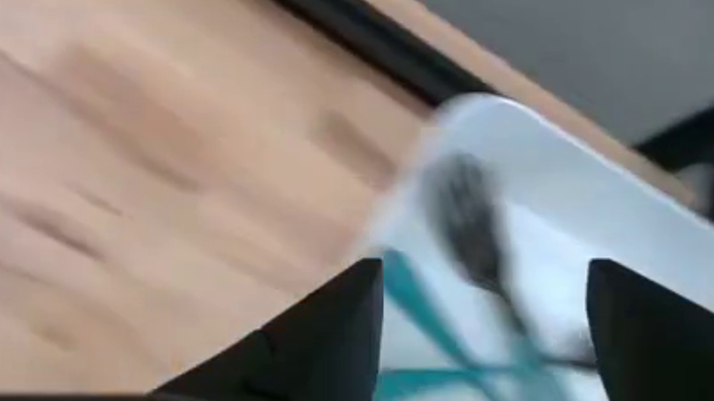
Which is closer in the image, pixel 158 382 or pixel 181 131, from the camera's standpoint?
pixel 158 382

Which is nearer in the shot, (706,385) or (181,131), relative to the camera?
(706,385)

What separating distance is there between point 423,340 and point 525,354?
50 millimetres

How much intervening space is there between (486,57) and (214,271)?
6.72 inches

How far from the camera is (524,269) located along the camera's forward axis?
0.272m

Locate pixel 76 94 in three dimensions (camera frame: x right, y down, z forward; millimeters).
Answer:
(-128, -49, 284)

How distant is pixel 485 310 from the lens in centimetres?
27.0

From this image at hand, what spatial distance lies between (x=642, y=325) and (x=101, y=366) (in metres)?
0.242

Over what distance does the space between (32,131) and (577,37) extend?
1.178m

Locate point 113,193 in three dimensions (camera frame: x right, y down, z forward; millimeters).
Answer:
(-108, -3, 276)

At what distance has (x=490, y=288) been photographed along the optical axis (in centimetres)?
26.9

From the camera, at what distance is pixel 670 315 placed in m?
0.075

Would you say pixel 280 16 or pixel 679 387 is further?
pixel 280 16

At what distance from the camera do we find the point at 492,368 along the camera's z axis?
26.5 centimetres

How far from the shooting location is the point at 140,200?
27.6 centimetres

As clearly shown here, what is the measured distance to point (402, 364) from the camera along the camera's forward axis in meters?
0.265

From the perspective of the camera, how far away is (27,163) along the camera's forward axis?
0.909 ft
